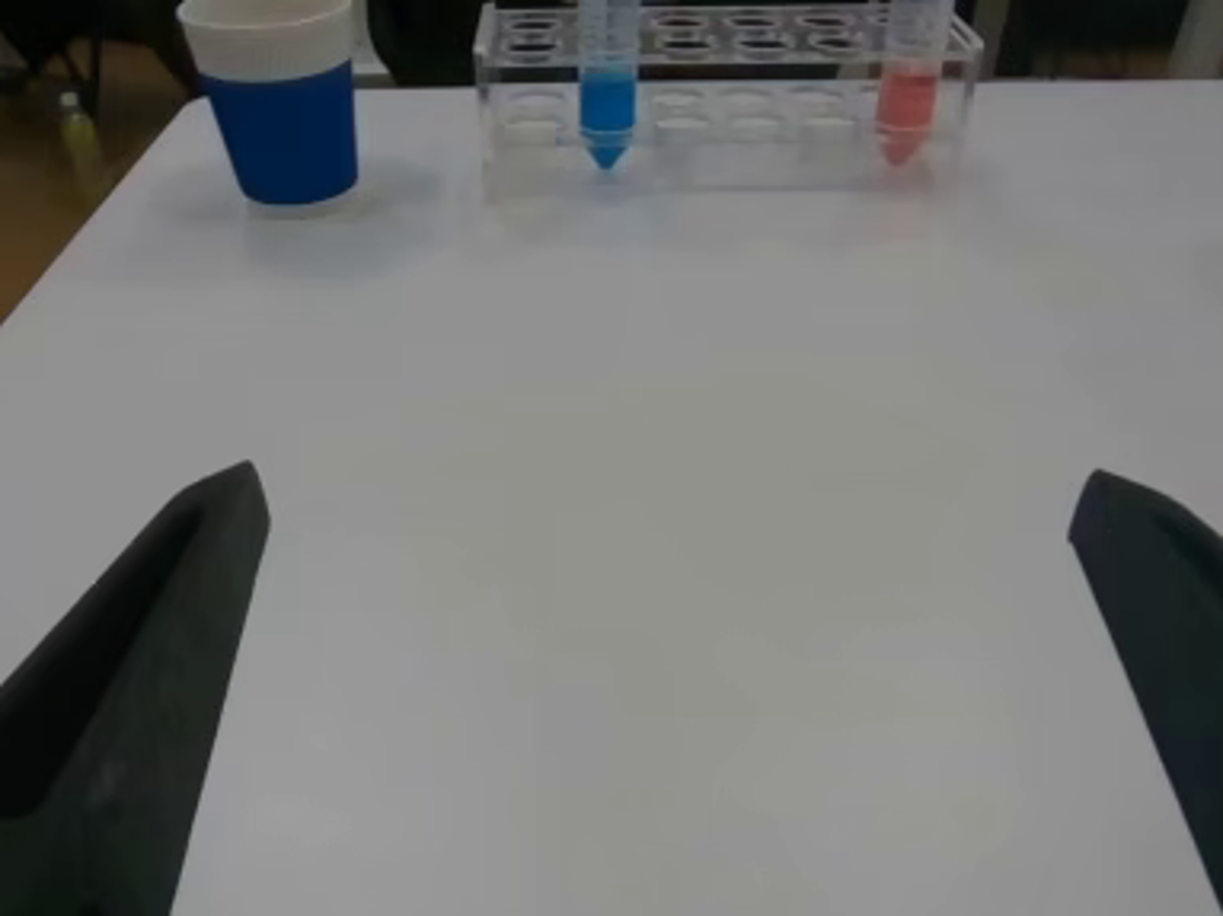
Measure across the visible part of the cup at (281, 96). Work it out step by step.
Physical size: about 6.3 cm
Edge pixels: (210, 99), (351, 95)
Apparent size = sqrt((351 - 210)^2 + (99 - 95)^2) = 141 px
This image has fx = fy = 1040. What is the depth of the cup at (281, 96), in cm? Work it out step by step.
Distance from the camera = focal length * physical size / apparent size = 1040 * 6.3 / 141 = 46.5 cm
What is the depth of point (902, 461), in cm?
35.5
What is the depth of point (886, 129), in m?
0.506
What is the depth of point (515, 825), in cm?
25.0
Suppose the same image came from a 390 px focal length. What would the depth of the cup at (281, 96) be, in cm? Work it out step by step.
Distance from the camera = focal length * physical size / apparent size = 390 * 6.3 / 141 = 17.4 cm
